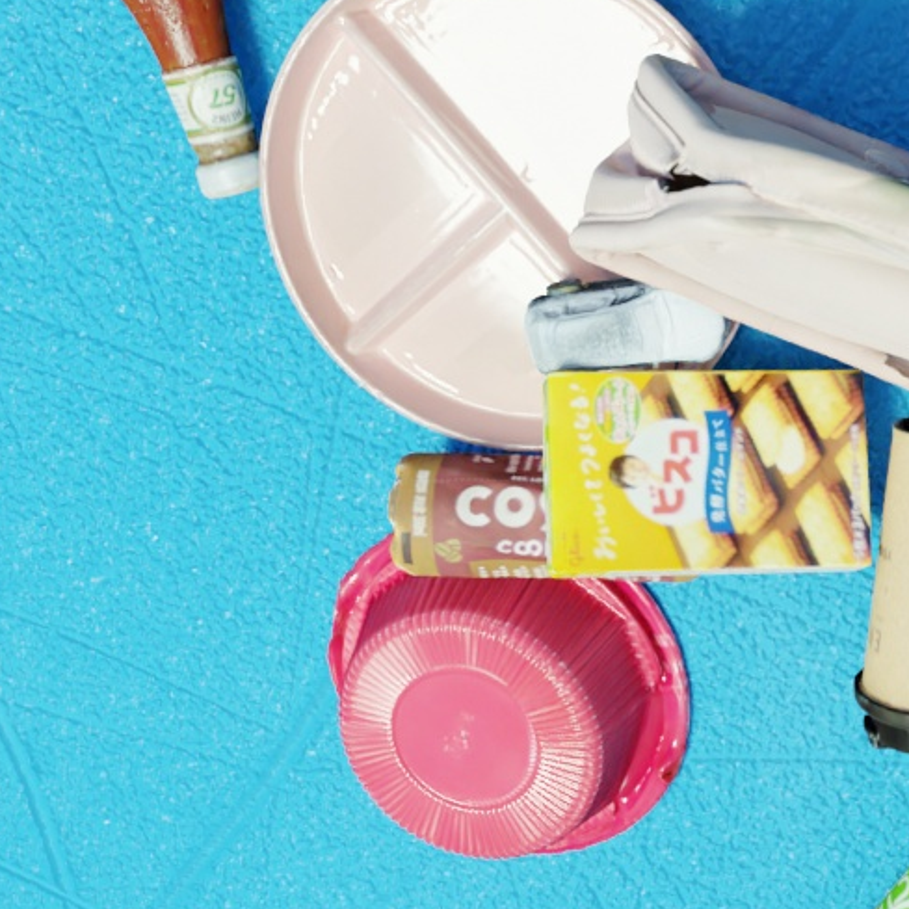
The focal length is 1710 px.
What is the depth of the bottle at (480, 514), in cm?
78.3
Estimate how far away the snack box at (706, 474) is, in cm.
73.8
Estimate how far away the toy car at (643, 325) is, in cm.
73.6
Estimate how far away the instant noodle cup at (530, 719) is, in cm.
83.7
